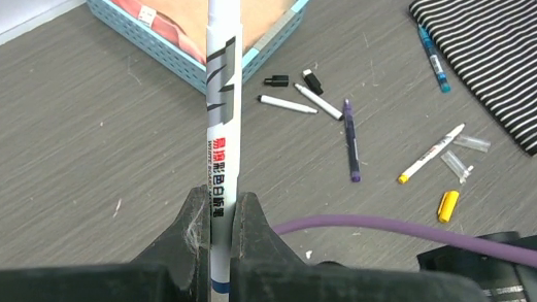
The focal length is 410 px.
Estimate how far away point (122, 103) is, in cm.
56.6
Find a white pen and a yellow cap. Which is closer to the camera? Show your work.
White pen: pixel (323, 104), depth ≈ 55.4 cm
Yellow cap: pixel (448, 200), depth ≈ 49.5 cm
Compare the depths: 49.5 < 55.4
Answer: yellow cap
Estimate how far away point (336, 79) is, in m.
0.578
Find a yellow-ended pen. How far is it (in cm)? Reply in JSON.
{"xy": [444, 142], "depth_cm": 52.9}
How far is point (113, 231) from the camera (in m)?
0.492
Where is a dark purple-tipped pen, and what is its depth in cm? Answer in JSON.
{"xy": [355, 173], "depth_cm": 51.3}
